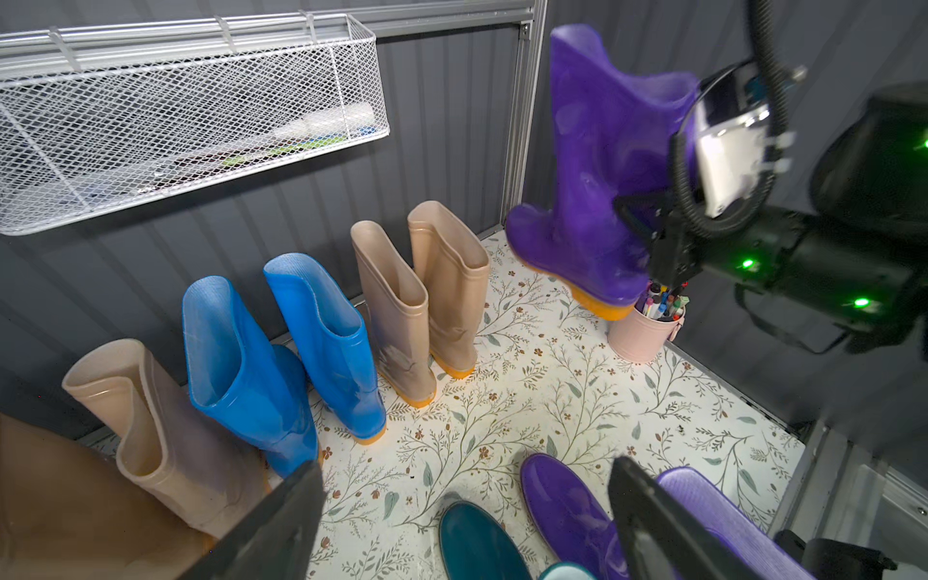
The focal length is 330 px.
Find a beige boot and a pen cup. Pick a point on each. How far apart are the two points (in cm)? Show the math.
Beige boot: pixel (449, 254), depth ≈ 42.0 cm
Pen cup: pixel (639, 335), depth ≈ 57.4 cm
Gap in the image plane ≈ 34.9 cm
Depth gap = 57.4 - 42.0 = 15.4 cm
Distance = sqrt(gap in the image plane^2 + depth gap^2) = sqrt(34.9^2 + 15.4^2) = 38.1 cm
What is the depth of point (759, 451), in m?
0.510
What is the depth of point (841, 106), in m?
0.387
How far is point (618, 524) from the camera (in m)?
0.090
